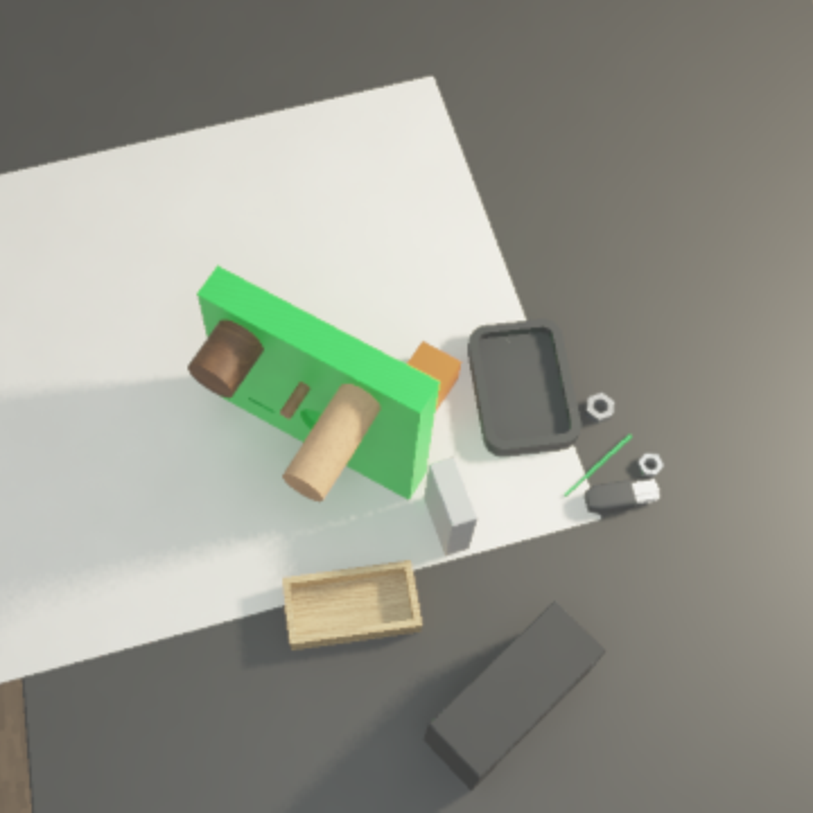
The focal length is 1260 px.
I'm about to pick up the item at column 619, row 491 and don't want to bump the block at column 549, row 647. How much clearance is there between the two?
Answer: 0.076 m
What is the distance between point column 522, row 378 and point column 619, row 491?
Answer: 0.097 m
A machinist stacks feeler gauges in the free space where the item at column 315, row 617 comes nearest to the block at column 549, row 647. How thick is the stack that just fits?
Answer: 0.046 m
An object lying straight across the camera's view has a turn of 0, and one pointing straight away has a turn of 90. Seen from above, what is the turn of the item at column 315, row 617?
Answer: 9°
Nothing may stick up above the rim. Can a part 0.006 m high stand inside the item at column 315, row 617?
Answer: Yes
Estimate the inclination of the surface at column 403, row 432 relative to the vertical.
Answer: 0°
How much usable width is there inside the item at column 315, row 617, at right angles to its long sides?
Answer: 0.032 m
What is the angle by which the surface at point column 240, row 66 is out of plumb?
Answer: 90°
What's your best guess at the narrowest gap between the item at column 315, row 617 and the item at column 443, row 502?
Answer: 0.023 m
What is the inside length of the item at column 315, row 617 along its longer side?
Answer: 0.070 m
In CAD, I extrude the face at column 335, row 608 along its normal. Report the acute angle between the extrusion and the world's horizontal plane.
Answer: 90°
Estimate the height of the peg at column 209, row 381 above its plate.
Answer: 0.032 m
